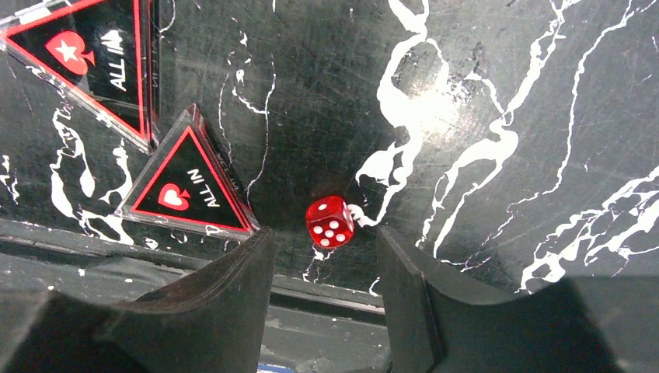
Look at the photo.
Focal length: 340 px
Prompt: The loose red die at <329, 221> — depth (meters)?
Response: 0.148 meters.

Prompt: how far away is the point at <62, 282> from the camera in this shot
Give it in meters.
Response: 0.204 meters.

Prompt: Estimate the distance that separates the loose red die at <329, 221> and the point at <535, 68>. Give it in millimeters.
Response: 101 millimeters.

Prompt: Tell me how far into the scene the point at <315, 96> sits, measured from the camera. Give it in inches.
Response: 5.4 inches.

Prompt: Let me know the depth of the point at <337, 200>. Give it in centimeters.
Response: 15.5 centimeters.

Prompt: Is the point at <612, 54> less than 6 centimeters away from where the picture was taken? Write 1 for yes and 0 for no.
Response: 0

